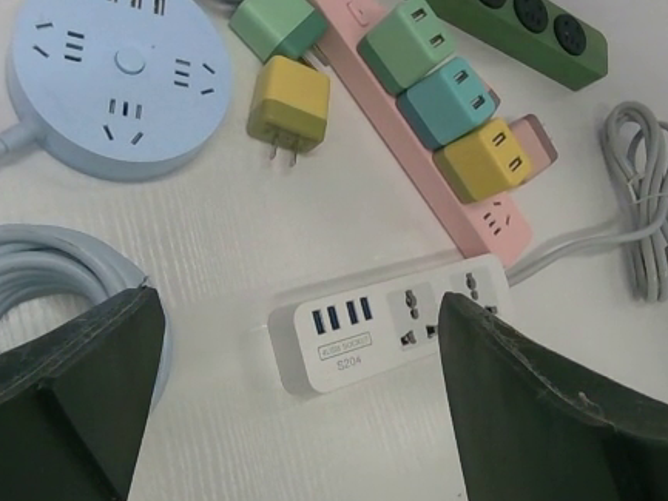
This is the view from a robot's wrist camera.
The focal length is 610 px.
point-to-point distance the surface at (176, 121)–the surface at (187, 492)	18.4 centimetres.
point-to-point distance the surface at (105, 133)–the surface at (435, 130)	19.0 centimetres.
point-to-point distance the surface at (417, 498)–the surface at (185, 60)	28.1 centimetres.
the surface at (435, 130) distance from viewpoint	36.5 centimetres.
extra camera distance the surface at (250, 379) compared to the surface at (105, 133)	4.3 centimetres.
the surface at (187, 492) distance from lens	29.7 centimetres.
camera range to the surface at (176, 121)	30.1 centimetres.
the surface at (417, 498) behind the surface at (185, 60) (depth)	5.2 centimetres.
